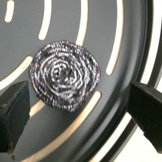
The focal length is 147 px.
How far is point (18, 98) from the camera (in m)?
0.082
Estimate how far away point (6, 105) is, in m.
0.069
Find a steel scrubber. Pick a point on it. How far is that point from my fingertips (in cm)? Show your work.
Where the fingertips would meet: pixel (78, 90), depth: about 11.4 cm
Steel scrubber: pixel (65, 75), depth: about 11.4 cm
Ahead = object depth - fingertip depth = 11.4 - 11.4 = 0.0 cm
Right of the fingertips: about -1.0 cm
Down from the fingertips: about -1.2 cm
Total distance = sqrt(ahead^2 + right^2 + down^2) = sqrt(0.0^2 + (-1.0)^2 + (-1.2)^2) = 1.6 cm
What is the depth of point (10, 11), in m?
0.158
